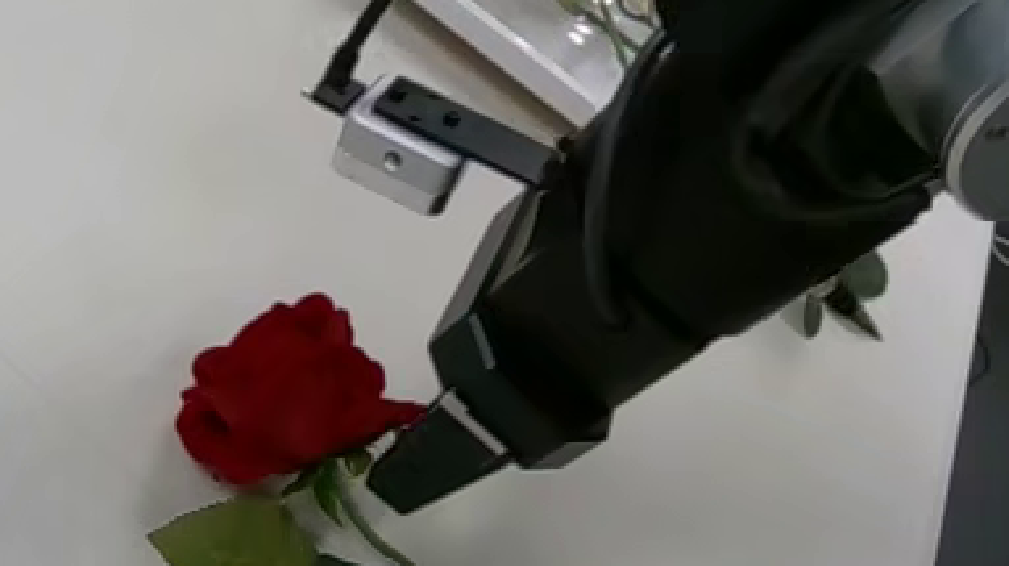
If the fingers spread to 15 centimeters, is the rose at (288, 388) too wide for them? no
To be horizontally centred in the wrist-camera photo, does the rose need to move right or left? right
